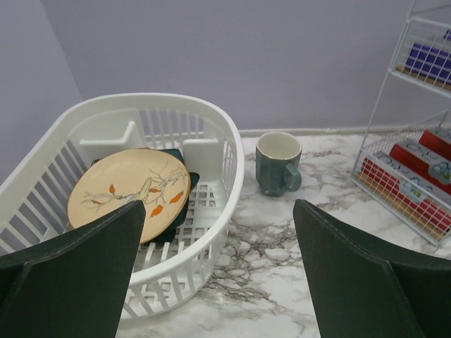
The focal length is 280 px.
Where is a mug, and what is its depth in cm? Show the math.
Location: (279, 151)
Opposite edges: (279, 132), (279, 196)
Apparent size = 196 - 132 = 64 px
True size ≈ 12.5 cm
Depth = focal length * true size / apparent size = 280 * 12.5 / 64 = 54.7 cm
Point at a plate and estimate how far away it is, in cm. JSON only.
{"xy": [151, 176], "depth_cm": 50.5}
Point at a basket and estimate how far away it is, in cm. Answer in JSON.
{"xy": [103, 126], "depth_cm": 56.4}
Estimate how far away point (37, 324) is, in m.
0.069
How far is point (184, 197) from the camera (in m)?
0.450
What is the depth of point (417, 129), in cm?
73.2
